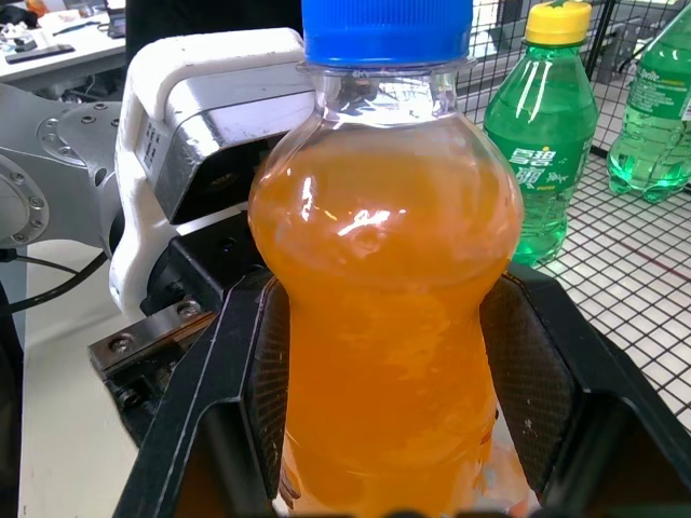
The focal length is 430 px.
distance camera to the point at column 637, row 210 = 14 inches
the point at column 438, row 391 camera depth = 4 inches
the point at column 376, row 27 vs the point at column 19, row 119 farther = the point at column 19, row 119
distance camera to the point at column 138, row 103 = 4 inches
the point at column 51, row 360 depth (from camera) = 10 inches
the point at column 637, row 210 / the point at column 138, row 103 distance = 15 inches
